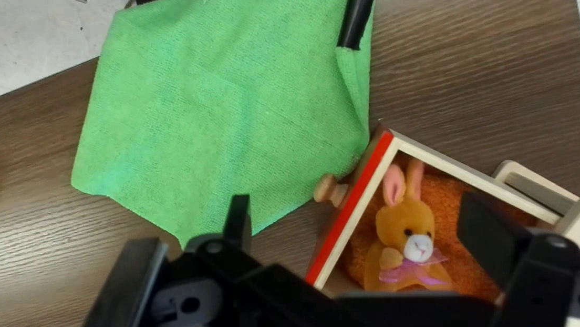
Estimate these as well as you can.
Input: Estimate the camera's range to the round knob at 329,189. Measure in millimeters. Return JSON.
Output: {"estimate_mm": 289}
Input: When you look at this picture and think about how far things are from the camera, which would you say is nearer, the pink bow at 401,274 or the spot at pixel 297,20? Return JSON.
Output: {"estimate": "pink bow at 401,274"}
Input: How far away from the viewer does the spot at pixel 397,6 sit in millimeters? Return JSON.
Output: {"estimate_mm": 290}
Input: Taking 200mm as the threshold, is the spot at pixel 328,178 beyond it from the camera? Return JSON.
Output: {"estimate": true}
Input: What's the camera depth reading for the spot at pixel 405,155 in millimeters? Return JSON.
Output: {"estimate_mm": 265}
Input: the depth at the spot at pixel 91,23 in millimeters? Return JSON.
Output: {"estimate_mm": 1060}
